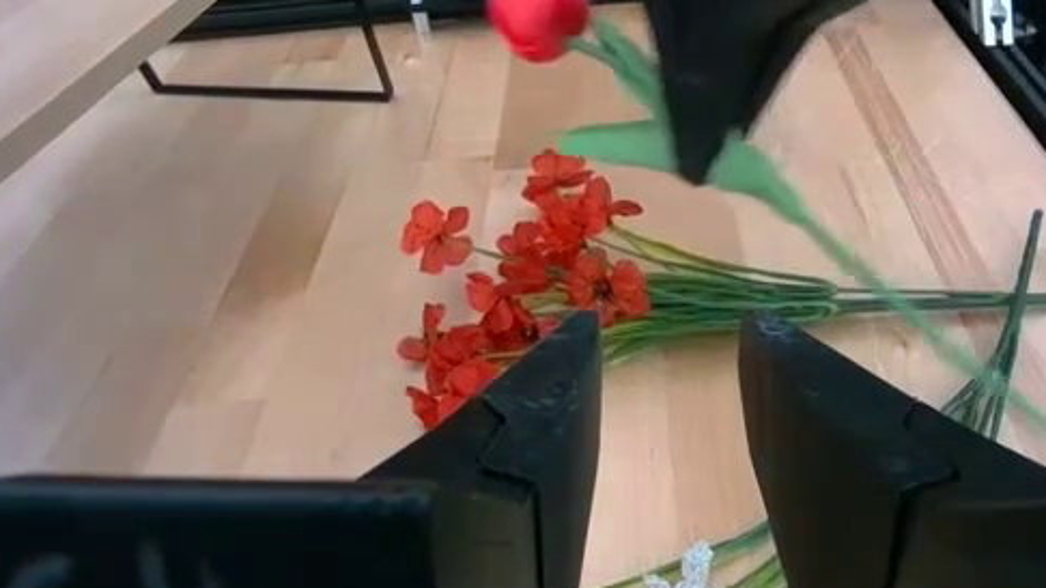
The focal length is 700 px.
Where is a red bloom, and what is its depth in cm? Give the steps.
Location: (433, 229)
Endpoints: (435, 205), (435, 272)
Size in pixels = 272 - 205 = 67 px
True size: about 3.4 cm
Depth = focal length * true size / size in pixels = 700 * 3.4 / 67 = 35.5 cm
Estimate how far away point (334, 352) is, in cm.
34.9
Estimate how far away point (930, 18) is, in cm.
53.0
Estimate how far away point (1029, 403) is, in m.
0.296
